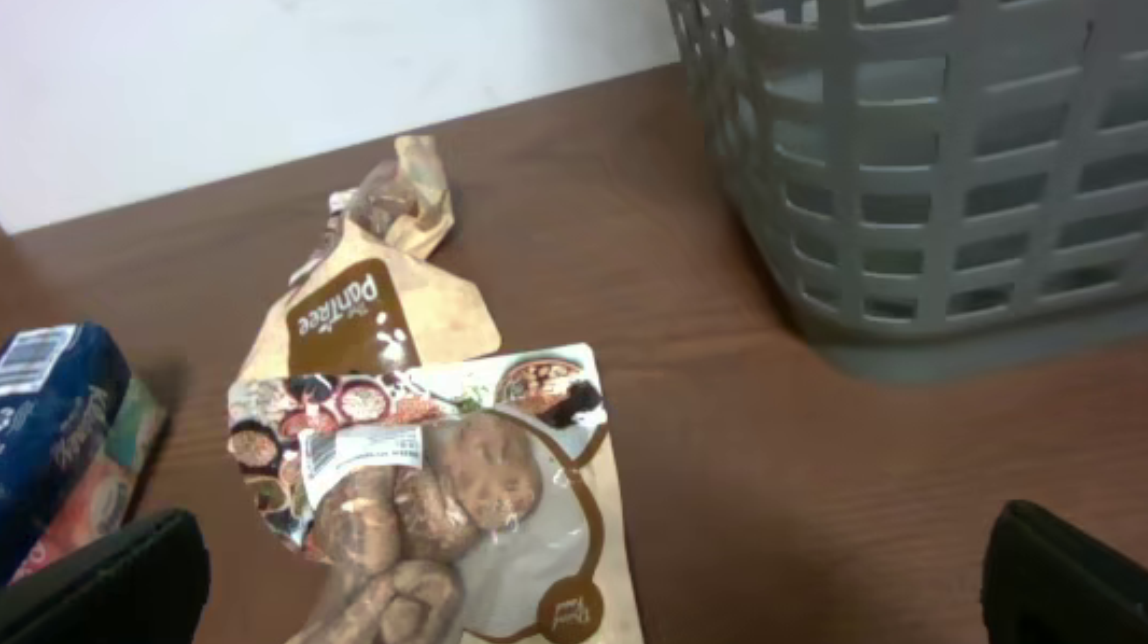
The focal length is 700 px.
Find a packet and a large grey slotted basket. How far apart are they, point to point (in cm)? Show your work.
Packet: at (457, 483), depth ≈ 26.4 cm
Large grey slotted basket: at (950, 65), depth ≈ 17.4 cm
Gap across the image ≈ 18.5 cm
Depth gap = 26.4 - 17.4 = 9.0 cm
Straight-line distance = √(gap across the image² + depth gap²) = √(18.5² + 9.0²) = 20.6 cm
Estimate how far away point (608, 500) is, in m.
0.278
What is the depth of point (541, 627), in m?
0.240
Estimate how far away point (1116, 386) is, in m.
0.264
